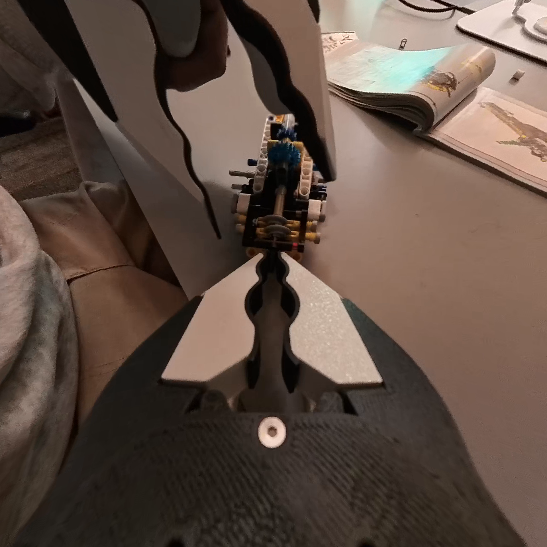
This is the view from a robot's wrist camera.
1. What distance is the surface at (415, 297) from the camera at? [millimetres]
approximately 164 millimetres
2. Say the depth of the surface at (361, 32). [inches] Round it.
approximately 14 inches
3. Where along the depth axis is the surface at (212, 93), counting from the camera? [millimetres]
approximately 282 millimetres
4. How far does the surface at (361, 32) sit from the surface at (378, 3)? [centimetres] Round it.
approximately 12 centimetres
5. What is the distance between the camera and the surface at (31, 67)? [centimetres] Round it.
approximately 17 centimetres
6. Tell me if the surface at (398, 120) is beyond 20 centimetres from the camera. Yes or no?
yes
